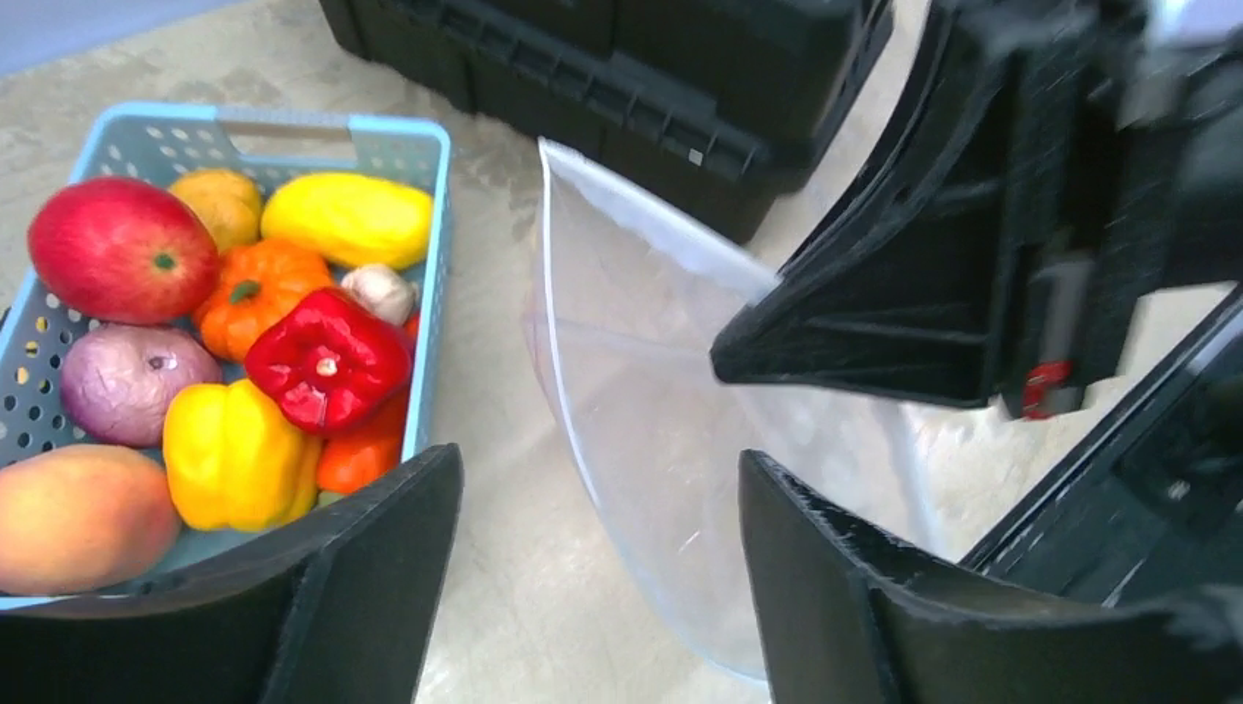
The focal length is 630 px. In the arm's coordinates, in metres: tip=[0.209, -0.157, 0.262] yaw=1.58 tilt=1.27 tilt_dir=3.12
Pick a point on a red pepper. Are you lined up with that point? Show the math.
Red pepper: at (330, 360)
Spot straight below the gripper: (577, 572)
Gap right in the image ≈ -0.129 m
Gap up in the image ≈ 0.089 m
Image right, in the arm's axes = (cos(yaw), sin(yaw)) = (cos(1.58), sin(1.58)) = (-0.009, 1.000)
Image up, in the arm's axes = (-sin(yaw), cos(yaw)) = (-1.000, -0.009)
Move = gap right × image right + gap up × image up = -0.129 × (-0.009, 1.000) + 0.089 × (-1.000, -0.009) = (-0.088, -0.130) m
New position = tip + move = (0.209, -0.157) + (-0.088, -0.130) = (0.121, -0.287) m
Distance to move = √((-0.088)² + (-0.130)²) = 0.157 m
Lined up (within 0.02 m)? 0.157 ≥ 0.02, so no
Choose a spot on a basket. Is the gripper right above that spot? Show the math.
Basket: at (157, 140)
Spot straight below the gripper: (577, 572)
Gap right in the image ≈ -0.279 m
Gap up in the image ≈ 0.251 m
Image right, in the arm's axes = (cos(yaw), sin(yaw)) = (cos(1.58), sin(1.58)) = (-0.009, 1.000)
Image up, in the arm's axes = (-sin(yaw), cos(yaw)) = (-1.000, -0.009)
Move = gap right × image right + gap up × image up = -0.279 × (-0.009, 1.000) + 0.251 × (-1.000, -0.009) = (-0.248, -0.281) m
New position = tip + move = (0.209, -0.157) + (-0.248, -0.281) = (-0.039, -0.438) m
Distance to move = √((-0.248)² + (-0.281)²) = 0.375 m
Lined up (within 0.02 m)? 0.375 ≥ 0.02, so no
